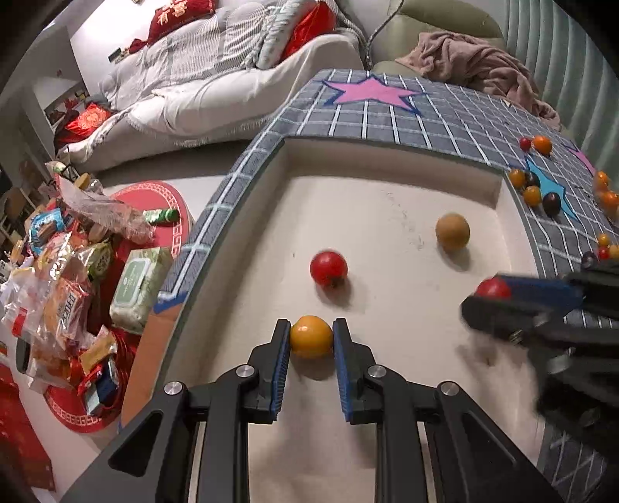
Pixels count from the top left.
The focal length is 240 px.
With an aperture of 0.04 metres, is the gripper too narrow for the red tomato located at (327, 267)? Answer: Nope.
Camera directions only: what left/right, up/down and forward/back move takes the red tomato located at (327, 267) to the orange located at (310, 334)? I need it in meters. Use signs: + is right and up and forward. Answer: (-0.009, -0.031, -0.022)
